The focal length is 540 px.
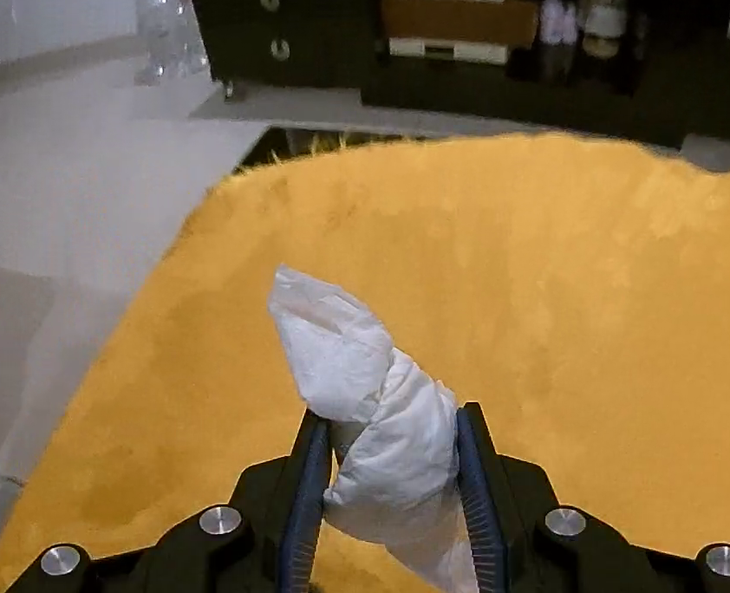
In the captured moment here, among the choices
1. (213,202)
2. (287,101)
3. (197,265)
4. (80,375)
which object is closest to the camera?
(197,265)

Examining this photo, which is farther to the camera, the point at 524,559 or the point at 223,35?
the point at 223,35

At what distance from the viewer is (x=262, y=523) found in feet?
0.26

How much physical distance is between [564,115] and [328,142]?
0.85m

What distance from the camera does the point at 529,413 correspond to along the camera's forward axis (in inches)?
11.63

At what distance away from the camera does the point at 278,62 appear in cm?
129.9

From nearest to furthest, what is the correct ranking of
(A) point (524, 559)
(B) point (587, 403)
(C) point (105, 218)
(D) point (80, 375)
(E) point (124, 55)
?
(A) point (524, 559), (B) point (587, 403), (D) point (80, 375), (C) point (105, 218), (E) point (124, 55)

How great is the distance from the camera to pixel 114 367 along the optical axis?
35.5 centimetres

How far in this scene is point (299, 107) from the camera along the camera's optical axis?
1.37 meters

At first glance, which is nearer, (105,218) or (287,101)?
(105,218)

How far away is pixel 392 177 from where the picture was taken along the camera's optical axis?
0.45m

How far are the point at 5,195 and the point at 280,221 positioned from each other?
1445 mm

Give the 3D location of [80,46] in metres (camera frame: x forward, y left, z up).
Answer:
(2.029, 1.334, 1.145)

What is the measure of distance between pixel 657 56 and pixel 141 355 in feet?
3.56

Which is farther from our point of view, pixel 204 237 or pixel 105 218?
pixel 105 218

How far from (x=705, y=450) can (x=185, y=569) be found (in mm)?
298

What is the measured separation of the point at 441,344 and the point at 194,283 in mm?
195

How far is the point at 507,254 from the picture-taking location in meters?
0.38

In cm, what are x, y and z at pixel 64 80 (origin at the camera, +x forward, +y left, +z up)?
(193.9, 132.7, 93.5)

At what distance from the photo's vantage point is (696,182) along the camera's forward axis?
0.41 metres

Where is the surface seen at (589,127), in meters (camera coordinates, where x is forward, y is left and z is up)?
(1.133, -0.521, 0.396)

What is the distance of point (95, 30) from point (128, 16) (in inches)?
9.48

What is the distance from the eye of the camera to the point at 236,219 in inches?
17.46
